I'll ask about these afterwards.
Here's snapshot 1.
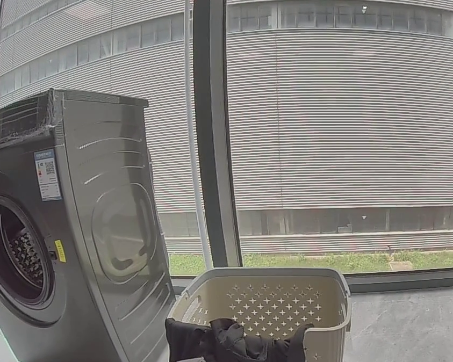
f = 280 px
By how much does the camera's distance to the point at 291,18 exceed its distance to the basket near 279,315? ~11.9 inches.
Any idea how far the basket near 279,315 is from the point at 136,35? ~49.1 inches.
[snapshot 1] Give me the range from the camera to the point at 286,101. ~42.4 inches.
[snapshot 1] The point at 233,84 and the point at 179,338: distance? ~36.4 inches.
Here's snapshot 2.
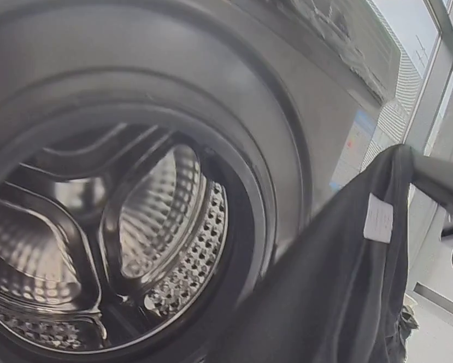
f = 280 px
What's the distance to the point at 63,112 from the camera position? ~7.2 inches.
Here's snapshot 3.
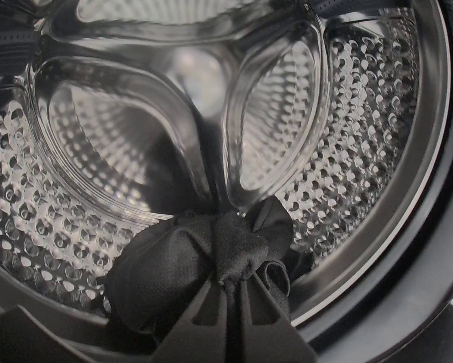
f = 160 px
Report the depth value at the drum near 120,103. ~6.5 inches.
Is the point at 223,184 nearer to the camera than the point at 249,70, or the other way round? The point at 249,70.
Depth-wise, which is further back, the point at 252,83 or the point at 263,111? The point at 263,111.
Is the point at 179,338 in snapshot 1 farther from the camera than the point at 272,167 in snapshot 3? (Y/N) Y.
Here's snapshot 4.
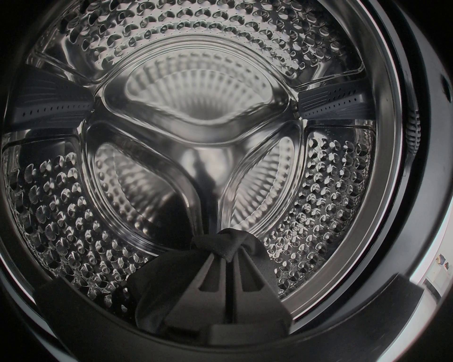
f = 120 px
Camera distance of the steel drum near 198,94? ~7.1 inches.
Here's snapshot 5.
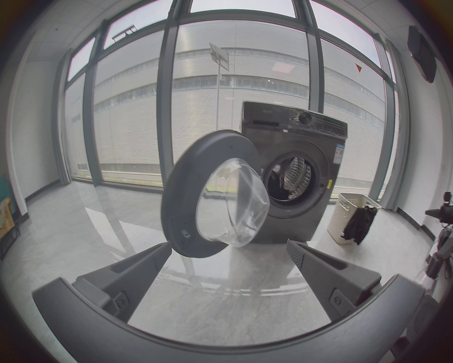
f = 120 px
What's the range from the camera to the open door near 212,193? ~12.8 inches.
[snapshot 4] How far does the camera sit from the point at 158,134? ~6.8 inches.
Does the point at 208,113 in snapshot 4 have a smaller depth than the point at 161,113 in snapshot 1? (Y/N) Y.
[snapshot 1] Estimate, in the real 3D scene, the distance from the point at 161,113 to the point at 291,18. ~25.2 inches.
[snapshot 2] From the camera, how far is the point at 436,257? ~73.0 inches.
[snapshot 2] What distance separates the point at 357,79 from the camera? ~12.8 inches.
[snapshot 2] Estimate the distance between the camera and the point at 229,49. ~9.3 inches.
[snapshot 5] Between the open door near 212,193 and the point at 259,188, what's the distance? ~7.5 inches.
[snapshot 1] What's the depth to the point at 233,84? ~44.3 inches.
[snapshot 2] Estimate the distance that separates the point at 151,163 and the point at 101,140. ~4.0 inches.
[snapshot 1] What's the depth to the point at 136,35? ~47.8 inches.
